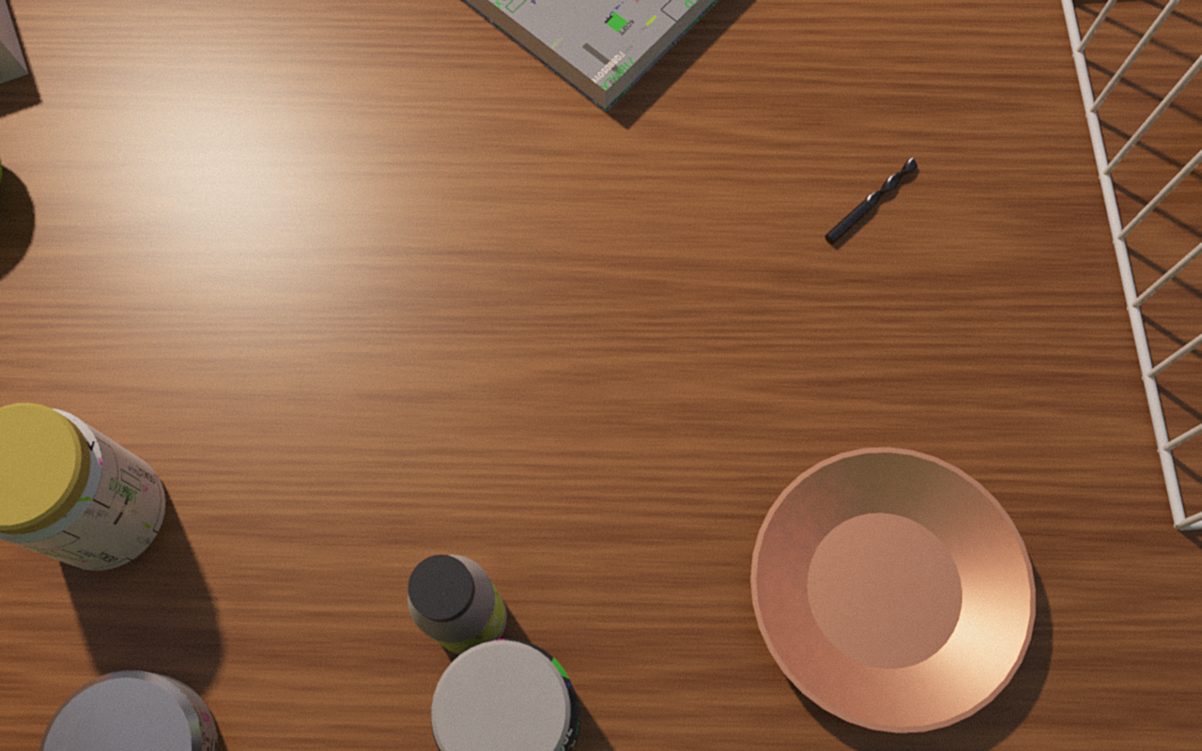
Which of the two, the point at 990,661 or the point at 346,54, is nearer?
the point at 990,661

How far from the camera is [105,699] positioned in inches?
24.12

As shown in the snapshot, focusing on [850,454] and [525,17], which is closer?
[850,454]

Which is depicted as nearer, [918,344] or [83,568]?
[83,568]

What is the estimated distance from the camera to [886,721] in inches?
24.44

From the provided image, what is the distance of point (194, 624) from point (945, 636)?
16.60 inches

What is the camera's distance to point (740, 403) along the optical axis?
2.294ft

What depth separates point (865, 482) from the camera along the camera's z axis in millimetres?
670

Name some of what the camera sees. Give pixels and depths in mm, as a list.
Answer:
- plate (893, 590): 660 mm

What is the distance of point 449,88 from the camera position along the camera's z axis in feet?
2.517

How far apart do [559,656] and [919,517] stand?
0.221 meters

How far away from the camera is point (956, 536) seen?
666mm

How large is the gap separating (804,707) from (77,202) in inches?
21.33

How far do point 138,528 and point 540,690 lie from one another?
10.40 inches

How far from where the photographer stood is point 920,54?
77.4 centimetres

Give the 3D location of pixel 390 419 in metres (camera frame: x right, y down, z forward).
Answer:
(-0.126, 0.026, 0.697)

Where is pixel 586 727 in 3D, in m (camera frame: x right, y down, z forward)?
(-0.008, 0.193, 0.641)

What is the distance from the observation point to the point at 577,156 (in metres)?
0.751
